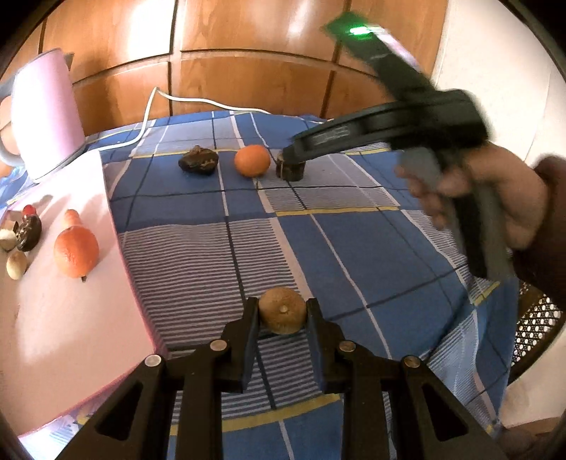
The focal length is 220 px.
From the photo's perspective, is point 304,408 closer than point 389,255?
Yes

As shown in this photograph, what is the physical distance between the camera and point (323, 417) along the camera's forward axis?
0.087 m

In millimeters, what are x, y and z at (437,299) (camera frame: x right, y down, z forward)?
(135, 46, 149)

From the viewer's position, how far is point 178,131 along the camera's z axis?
31.7 cm

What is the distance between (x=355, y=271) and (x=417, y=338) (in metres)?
0.072

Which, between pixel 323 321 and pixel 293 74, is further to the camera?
pixel 293 74

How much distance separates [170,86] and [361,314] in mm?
535

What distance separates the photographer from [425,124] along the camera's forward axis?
0.077 metres

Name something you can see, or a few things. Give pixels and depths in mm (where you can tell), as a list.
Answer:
- pink kettle (46, 109)
- orange fruit (76, 251)
- pink board (71, 318)
- dark brown lumpy fruit (198, 161): 214 mm
- round tan-brown fruit (282, 318): 103 mm

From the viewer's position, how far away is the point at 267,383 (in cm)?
9.7

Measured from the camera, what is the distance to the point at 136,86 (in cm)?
29.7

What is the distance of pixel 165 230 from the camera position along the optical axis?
160mm

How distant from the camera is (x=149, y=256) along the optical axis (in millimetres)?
140

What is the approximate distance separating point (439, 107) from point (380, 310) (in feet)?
0.437

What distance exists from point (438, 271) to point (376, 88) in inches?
22.43

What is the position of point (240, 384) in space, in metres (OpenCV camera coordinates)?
(-0.013, 0.046, 0.061)

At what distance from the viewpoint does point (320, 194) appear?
0.233 metres

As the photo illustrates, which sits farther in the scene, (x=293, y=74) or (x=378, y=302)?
(x=293, y=74)
